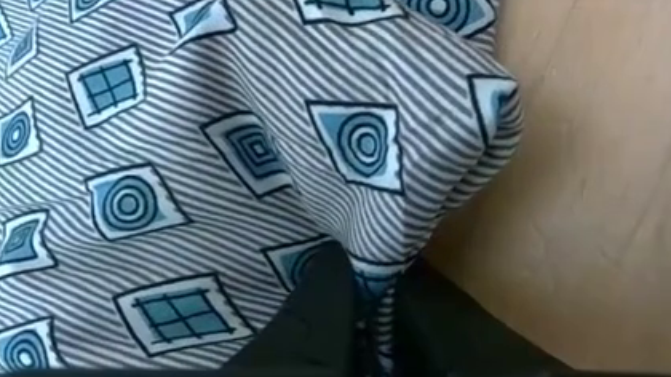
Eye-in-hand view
Prompt: The point at 87,160 is it farther from camera than the point at 246,373?
Response: Yes

Prompt: i need the depth for the cloth at 158,123
Give it in m. Roughly is fine.
Response: 0.10 m

Prompt: Estimate the distance from the camera to the point at 42,234. Give it in m. Roughly is fine.
Response: 0.11 m

